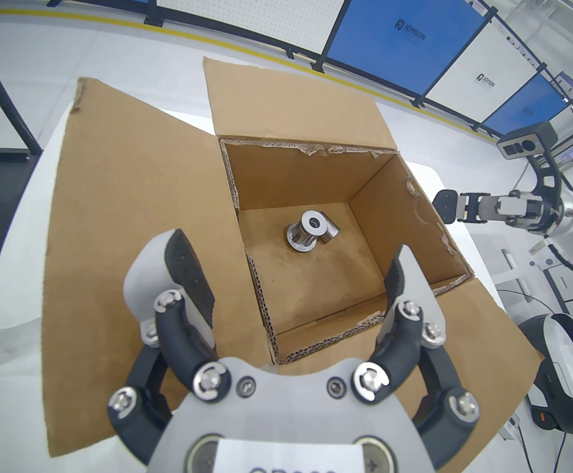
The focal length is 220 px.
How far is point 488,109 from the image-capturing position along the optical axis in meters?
2.764

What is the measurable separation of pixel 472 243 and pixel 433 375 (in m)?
0.729

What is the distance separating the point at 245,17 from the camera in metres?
1.646

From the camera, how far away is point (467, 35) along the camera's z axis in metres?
1.916

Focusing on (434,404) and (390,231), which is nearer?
(434,404)

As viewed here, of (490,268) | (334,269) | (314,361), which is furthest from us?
(490,268)

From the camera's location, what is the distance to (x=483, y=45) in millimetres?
1990

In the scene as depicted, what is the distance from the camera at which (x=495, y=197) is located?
0.999 ft

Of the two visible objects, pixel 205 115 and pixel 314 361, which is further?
pixel 205 115

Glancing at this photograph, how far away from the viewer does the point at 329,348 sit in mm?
170

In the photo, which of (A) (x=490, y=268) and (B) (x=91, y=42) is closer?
(B) (x=91, y=42)

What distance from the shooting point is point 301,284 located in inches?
14.00

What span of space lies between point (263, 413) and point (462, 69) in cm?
354.0

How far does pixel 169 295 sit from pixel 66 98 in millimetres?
1658

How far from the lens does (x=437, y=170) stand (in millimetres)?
2059

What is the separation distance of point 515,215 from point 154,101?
165.1 cm

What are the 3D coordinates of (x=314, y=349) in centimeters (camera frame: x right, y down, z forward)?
(1.8, 9.0, 17.1)

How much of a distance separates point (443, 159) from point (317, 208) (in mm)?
2482

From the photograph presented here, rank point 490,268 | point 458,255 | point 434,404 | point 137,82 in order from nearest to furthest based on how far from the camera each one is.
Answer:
point 434,404
point 458,255
point 137,82
point 490,268

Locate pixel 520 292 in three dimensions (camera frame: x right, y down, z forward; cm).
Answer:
(189.2, 46.0, 162.4)

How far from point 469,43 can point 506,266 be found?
230.3 centimetres

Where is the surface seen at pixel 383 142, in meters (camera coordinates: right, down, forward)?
(0.153, -0.157, 0.352)

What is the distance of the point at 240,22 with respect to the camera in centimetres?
166.7
